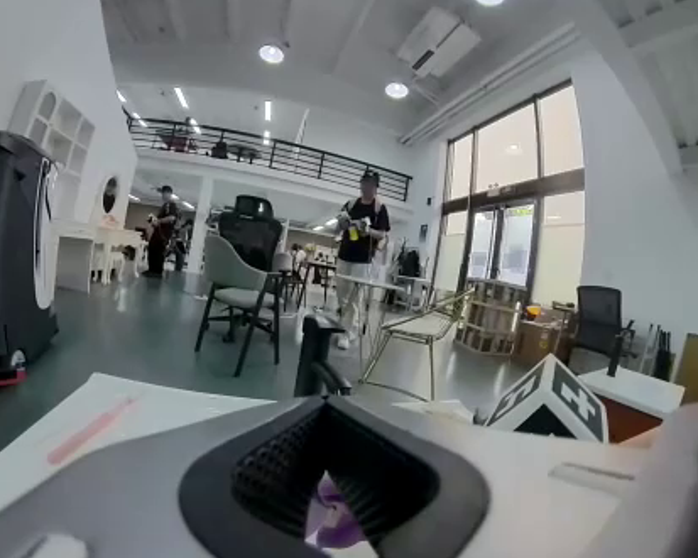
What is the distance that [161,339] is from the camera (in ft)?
4.852

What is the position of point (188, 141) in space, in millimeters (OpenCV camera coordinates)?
(-3730, -3277, 4850)

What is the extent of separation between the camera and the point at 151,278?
11.130 ft

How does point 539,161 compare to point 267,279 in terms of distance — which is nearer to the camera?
point 267,279

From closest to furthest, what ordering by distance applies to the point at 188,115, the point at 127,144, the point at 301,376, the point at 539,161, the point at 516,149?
1. the point at 301,376
2. the point at 127,144
3. the point at 539,161
4. the point at 516,149
5. the point at 188,115

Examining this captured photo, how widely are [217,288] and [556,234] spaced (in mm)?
4486

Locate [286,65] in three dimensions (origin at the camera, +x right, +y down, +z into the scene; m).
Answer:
(-1.361, -5.065, 4.798)

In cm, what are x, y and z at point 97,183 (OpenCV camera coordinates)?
(-298.7, -114.7, 208.8)

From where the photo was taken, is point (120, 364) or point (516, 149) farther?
point (516, 149)

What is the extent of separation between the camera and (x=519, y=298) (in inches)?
115.58

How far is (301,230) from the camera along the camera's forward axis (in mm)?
6663

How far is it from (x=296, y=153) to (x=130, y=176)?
3773 mm

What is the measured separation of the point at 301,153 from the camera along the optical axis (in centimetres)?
574.1

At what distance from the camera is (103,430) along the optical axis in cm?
19.9

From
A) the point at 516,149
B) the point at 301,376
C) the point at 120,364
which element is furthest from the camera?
the point at 516,149

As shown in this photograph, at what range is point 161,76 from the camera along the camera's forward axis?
4.140m

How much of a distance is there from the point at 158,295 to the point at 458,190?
5921mm

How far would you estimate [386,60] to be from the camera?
458.4cm

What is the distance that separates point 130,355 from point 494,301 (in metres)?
3.422

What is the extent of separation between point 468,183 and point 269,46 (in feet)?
16.075

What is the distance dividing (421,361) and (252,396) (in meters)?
1.650

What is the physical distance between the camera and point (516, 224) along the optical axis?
13.355 ft

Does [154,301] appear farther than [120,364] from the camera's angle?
Yes
